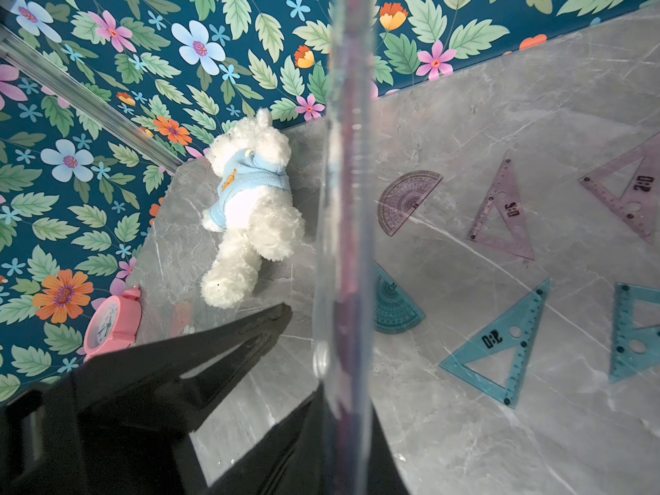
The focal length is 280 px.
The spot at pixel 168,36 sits 0.478 meters from the camera.
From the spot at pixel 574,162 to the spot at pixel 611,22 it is 0.196 meters.
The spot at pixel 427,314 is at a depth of 0.302 meters.
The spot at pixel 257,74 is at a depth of 0.502 meters.
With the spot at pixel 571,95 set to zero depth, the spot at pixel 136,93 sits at 0.292 meters.
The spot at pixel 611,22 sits 0.324 meters from the camera.
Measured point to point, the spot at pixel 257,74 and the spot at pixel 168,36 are 0.158 meters apart.
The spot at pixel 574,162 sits 0.287 meters from the camera.
